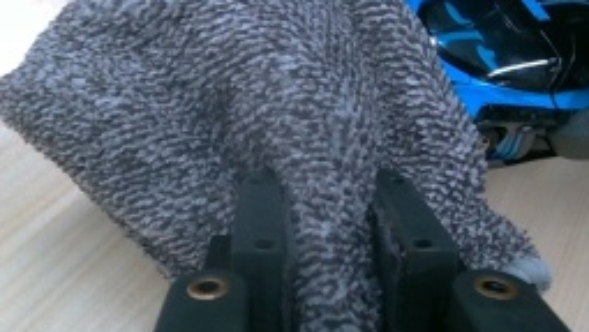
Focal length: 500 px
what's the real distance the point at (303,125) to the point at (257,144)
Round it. 1 centimetre.
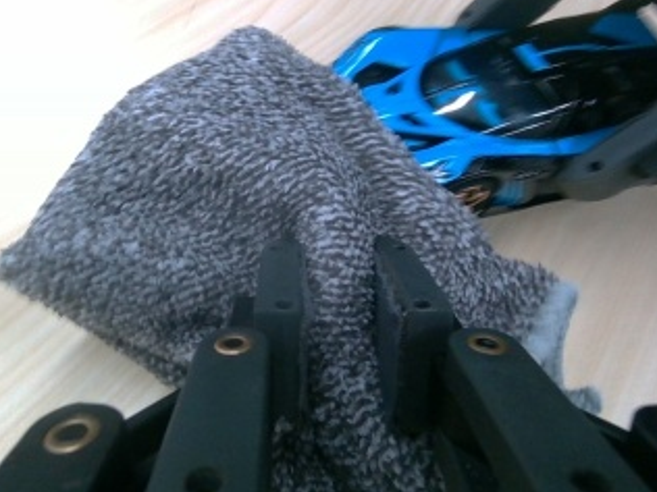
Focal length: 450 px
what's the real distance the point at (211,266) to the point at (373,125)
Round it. 5 centimetres.
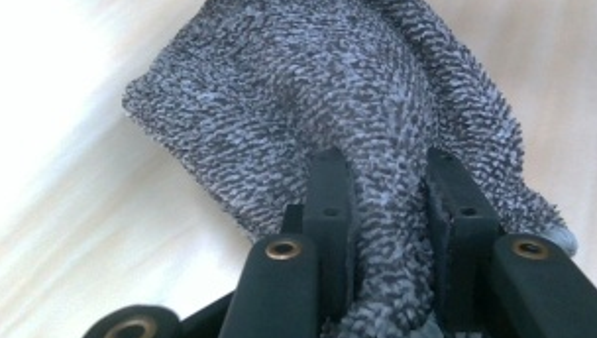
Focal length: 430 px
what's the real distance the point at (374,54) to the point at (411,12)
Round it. 2 centimetres.
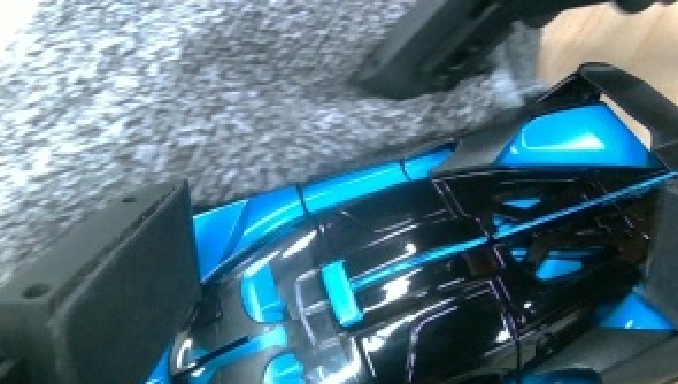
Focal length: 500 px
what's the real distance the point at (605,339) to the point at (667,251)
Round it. 2 centimetres.
